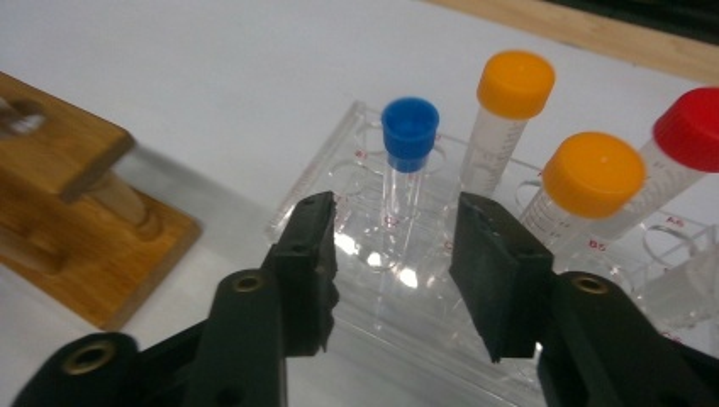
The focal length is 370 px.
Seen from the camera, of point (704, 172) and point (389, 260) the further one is point (389, 260).
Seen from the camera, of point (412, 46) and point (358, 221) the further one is point (412, 46).
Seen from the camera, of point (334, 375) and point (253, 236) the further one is point (253, 236).
